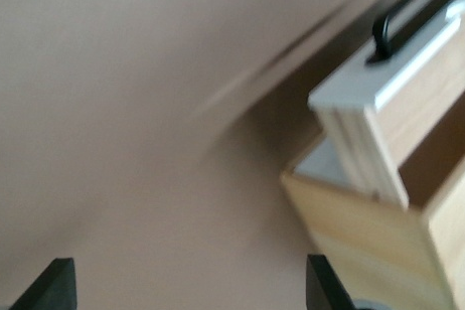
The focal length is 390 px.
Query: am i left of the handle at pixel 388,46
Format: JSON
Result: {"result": true}
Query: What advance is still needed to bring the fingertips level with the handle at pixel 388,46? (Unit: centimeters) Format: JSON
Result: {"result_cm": 21.8}
